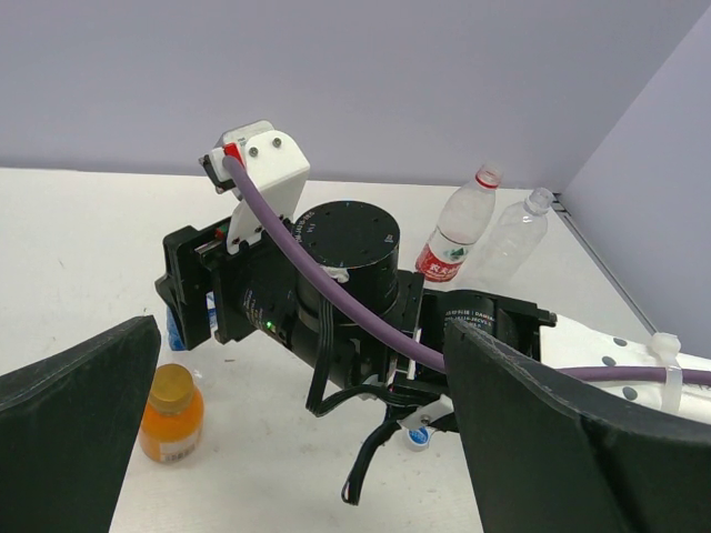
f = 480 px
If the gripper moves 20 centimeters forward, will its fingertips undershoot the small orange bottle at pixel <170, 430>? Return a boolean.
False

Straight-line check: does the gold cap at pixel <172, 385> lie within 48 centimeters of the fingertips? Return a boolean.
True

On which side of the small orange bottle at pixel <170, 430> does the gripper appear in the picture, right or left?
Right

